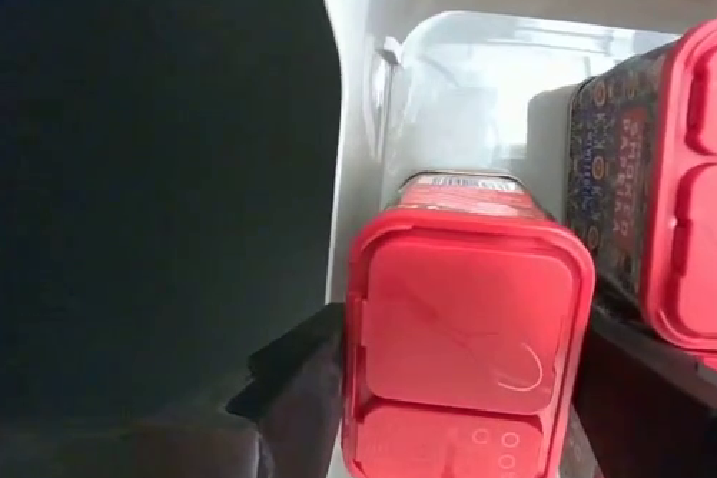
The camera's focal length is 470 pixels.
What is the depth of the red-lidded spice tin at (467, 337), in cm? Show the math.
Real span ≈ 4.7 cm
Edges: (346, 324), (580, 351)
Span in pixels = sqrt((580 - 346)^2 + (351 - 324)^2) = 236 px
Distance = focal length * real span / span in pixels = 470 * 4.7 / 236 = 9.4 cm
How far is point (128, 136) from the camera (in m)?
0.191
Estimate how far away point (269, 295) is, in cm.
19.8
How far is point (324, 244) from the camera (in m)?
0.192
